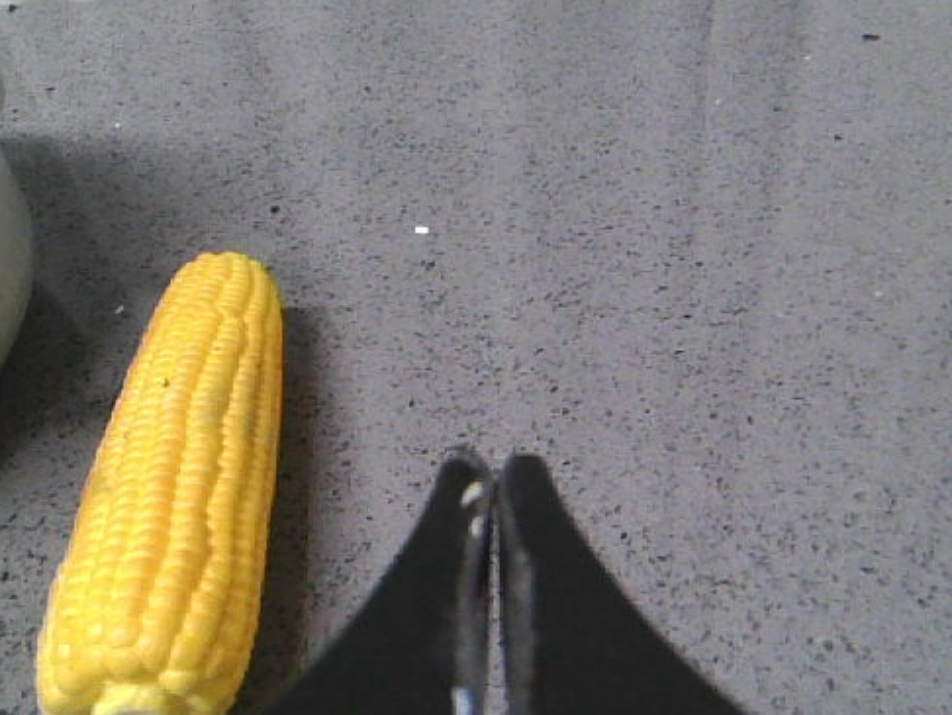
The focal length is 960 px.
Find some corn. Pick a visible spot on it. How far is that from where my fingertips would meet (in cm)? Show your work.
Where the fingertips would meet: pixel (497, 524), depth ≈ 11.7 cm
Corn: pixel (171, 498), depth ≈ 23.9 cm
Ahead = object depth − fingertip depth = 23.9 − 11.7 = 12.2 cm
Right of the fingertips ≈ -8.0 cm
Down from the fingertips ≈ 2.6 cm
Straight-line distance = √(ahead² + right² + down²) = √(12.2² + (-8.0)² + 2.6²) = 14.8 cm
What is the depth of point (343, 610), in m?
0.265
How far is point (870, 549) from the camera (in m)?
0.272
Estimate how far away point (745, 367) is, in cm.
32.8
